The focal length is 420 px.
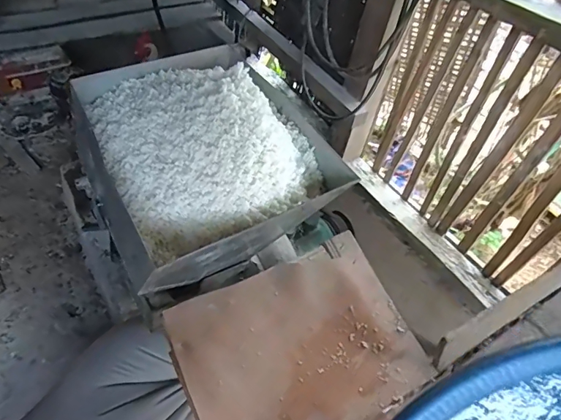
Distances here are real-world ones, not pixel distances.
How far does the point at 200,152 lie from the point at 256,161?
2.12 inches

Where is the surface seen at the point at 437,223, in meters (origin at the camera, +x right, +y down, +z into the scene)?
(0.450, 0.037, 1.306)

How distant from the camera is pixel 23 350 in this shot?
1.340m

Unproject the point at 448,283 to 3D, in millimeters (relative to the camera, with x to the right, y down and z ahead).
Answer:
(453, 199, 1236)

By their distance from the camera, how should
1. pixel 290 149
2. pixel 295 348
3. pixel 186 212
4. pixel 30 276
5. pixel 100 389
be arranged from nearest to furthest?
pixel 186 212 → pixel 290 149 → pixel 295 348 → pixel 100 389 → pixel 30 276

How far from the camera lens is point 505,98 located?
39.04 inches

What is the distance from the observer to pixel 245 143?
40.3 centimetres

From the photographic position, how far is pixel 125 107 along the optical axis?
0.452 metres

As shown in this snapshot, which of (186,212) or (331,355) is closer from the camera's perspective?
(186,212)

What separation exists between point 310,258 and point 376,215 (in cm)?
79.9

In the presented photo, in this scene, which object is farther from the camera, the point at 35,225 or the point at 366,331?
the point at 35,225

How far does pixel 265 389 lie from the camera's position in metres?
0.523

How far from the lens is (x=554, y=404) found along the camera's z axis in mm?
437

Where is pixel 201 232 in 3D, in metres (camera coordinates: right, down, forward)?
(-0.075, 0.021, 0.393)

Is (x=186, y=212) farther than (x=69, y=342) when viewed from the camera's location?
No

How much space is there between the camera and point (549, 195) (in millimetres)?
1013

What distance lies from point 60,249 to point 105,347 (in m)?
0.827

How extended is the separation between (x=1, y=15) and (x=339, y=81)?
1.416 m

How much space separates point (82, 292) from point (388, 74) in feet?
4.134

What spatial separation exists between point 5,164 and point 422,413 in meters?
2.176

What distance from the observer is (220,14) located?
74.11 inches

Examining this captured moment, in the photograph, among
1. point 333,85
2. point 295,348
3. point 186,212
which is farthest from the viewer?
point 333,85

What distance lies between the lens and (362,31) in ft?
3.762
